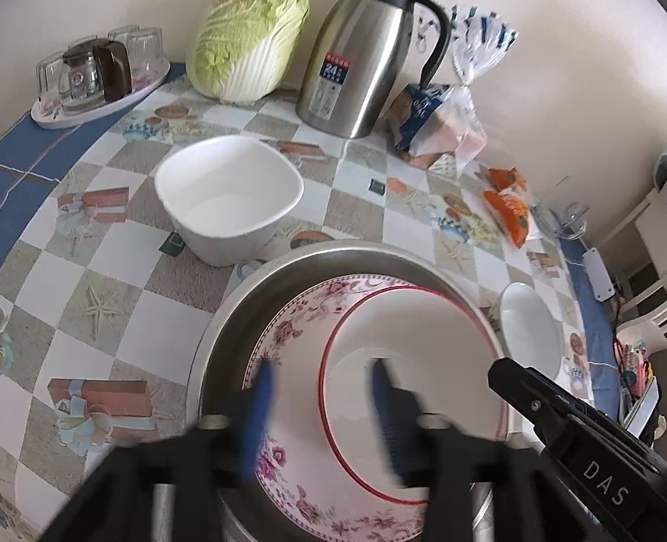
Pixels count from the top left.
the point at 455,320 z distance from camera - 16.4 centimeters
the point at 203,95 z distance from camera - 37.1 centimeters
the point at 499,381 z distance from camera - 12.8 centimeters
